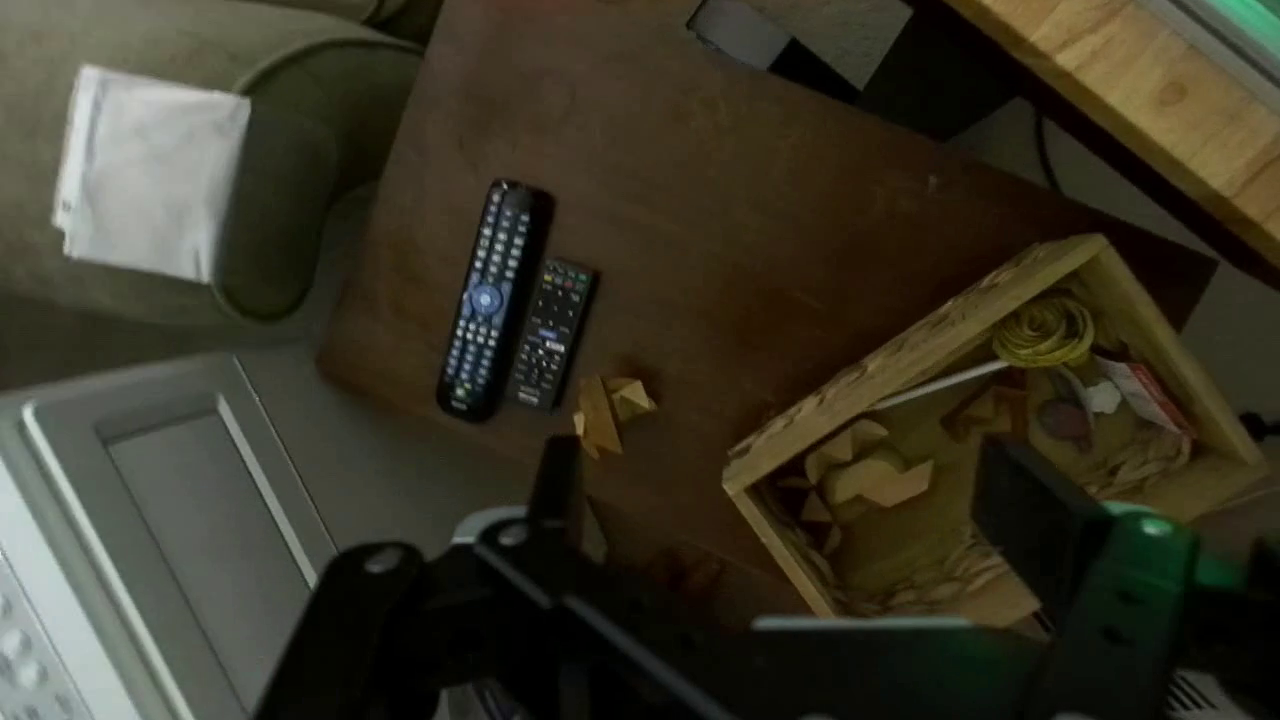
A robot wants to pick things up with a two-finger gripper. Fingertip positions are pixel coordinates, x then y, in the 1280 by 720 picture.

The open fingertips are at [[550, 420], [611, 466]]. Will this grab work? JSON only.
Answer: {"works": false, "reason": "slips"}

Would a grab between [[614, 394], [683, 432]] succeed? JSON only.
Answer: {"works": false, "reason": "finger_hits_object"}

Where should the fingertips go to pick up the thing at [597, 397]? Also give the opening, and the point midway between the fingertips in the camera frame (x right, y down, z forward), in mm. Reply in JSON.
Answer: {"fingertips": [[575, 376], [642, 436]], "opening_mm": 74, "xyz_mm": [-29, 34, 601]}

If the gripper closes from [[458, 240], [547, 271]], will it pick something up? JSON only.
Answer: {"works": false, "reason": "off_balance"}

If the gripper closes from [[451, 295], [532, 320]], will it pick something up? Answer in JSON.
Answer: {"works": true}

